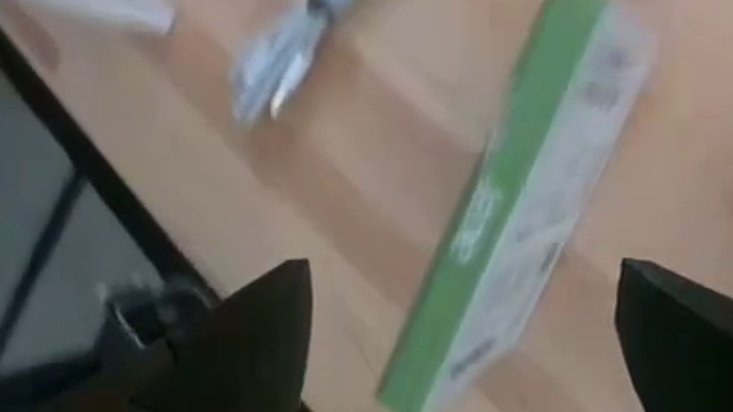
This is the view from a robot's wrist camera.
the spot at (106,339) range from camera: 26.8 cm
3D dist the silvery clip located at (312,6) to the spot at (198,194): 11.2 cm
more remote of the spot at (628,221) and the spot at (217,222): The spot at (217,222)
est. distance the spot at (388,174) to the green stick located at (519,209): 11.0 cm
